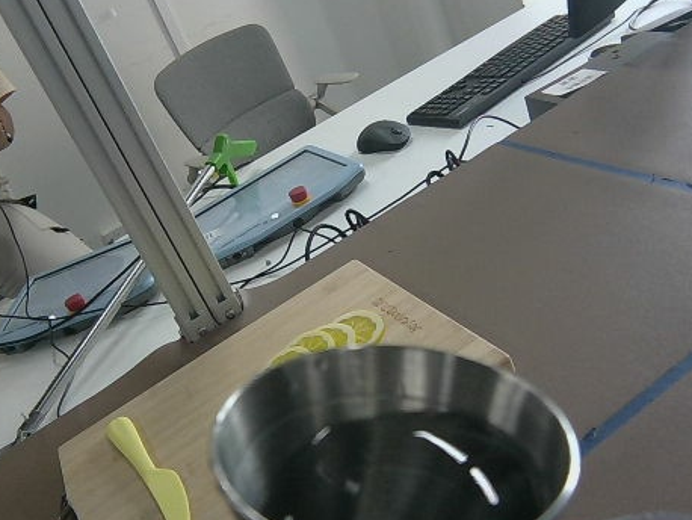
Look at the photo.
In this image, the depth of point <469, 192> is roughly 77.0 centimetres.
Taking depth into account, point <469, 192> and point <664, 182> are 19.6 centimetres apart.
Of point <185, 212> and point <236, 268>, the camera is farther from point <236, 268>.
